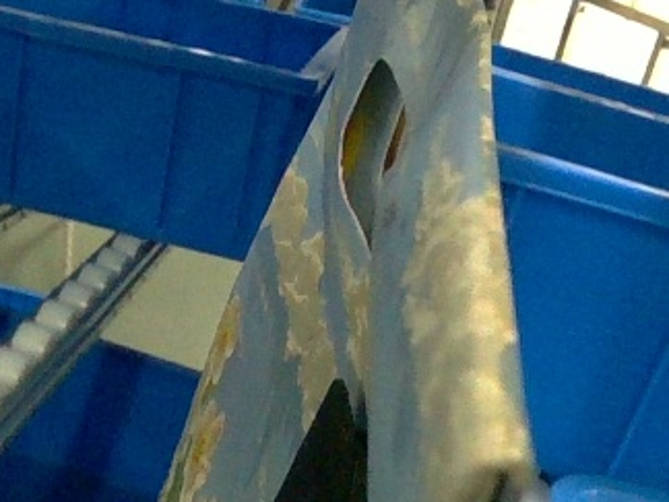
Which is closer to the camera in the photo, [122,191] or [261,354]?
[261,354]

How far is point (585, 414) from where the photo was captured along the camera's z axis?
0.45 m

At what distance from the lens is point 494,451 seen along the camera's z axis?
0.06 meters

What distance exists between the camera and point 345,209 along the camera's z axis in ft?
0.38

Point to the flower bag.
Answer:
(389,323)

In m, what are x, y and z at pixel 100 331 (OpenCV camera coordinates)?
(-0.174, 0.060, 0.609)

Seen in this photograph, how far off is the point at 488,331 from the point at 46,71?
0.65m

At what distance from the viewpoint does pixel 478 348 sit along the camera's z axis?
6.8 cm

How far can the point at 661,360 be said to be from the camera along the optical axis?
43.0 cm

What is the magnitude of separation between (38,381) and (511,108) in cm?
44.9

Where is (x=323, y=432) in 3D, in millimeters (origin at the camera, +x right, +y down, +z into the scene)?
(-1, 18, 84)

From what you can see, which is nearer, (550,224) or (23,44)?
(550,224)

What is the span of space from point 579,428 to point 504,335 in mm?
408

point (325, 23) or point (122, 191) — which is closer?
point (122, 191)

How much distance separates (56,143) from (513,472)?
66.3cm

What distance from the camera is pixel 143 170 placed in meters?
0.67

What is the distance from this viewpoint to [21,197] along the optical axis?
695 mm

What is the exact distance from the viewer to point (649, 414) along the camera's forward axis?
1.451ft
